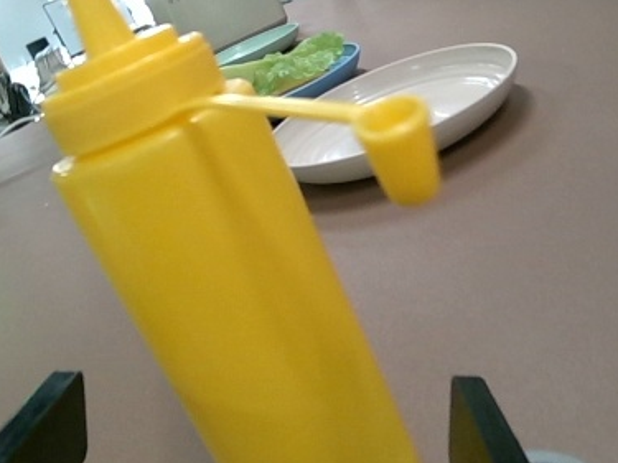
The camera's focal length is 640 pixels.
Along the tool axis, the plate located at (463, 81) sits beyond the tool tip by 34 cm.
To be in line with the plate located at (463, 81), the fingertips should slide 13 cm right.
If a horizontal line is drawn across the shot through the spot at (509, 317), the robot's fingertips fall below it.
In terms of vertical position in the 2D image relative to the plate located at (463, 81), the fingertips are further down.
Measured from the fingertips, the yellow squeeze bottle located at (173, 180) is 7 cm away.
